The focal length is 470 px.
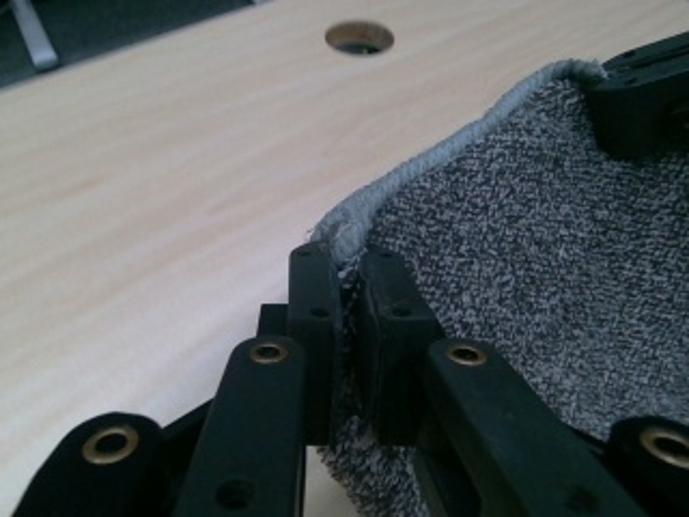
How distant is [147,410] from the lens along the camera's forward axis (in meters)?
0.17

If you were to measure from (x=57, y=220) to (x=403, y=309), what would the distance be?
0.696 feet

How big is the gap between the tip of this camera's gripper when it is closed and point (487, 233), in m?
0.04

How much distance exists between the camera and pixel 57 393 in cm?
17.3

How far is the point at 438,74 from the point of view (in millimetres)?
316

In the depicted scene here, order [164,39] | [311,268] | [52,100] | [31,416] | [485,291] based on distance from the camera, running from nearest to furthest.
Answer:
1. [311,268]
2. [485,291]
3. [31,416]
4. [52,100]
5. [164,39]

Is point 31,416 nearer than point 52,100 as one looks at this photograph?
Yes

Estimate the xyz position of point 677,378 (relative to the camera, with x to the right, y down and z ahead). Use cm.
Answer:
(10.7, 3.9, 16.1)

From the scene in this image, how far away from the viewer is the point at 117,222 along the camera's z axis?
0.22 meters

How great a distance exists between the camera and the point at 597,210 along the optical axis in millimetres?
133

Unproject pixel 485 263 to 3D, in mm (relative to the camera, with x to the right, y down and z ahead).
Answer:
(34, 1, 118)

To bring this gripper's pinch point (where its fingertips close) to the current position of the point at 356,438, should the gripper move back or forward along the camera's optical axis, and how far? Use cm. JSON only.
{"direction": "back", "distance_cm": 2.5}

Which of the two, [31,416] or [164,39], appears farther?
[164,39]

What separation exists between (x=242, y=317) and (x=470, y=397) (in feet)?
0.49

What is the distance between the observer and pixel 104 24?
154.6 centimetres

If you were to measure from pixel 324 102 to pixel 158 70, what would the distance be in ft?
0.38

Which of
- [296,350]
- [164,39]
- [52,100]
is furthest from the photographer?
[164,39]

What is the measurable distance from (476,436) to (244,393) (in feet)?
0.10

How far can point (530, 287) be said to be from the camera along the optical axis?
126mm

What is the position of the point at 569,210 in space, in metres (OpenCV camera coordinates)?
(0.060, -0.013, 0.130)

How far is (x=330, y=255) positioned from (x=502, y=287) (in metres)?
0.05

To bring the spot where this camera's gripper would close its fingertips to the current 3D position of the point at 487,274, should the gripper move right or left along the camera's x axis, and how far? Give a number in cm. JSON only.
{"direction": "right", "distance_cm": 3.6}

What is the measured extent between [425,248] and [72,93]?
280 mm

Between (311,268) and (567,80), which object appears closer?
(311,268)

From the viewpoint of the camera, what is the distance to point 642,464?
5.6 centimetres

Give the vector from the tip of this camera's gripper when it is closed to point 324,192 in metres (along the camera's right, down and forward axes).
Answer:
(-0.010, -0.042, 0.131)

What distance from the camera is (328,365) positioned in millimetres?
78
